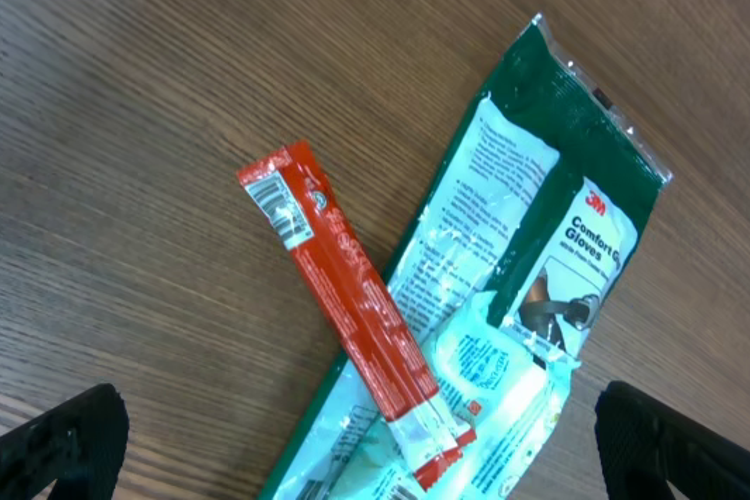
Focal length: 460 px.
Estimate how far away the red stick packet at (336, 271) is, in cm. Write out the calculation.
Real span ≈ 15.1 cm
Opposite edges: (269, 155), (448, 465)
Apparent span = √((448 − 269)² + (465 − 155)²) = 358 px
Distance = focal length × real span / apparent span = 460 × 15.1 / 358 = 19.4 cm
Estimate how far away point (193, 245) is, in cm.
18.7
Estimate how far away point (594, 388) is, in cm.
28.0
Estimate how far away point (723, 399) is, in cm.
33.0
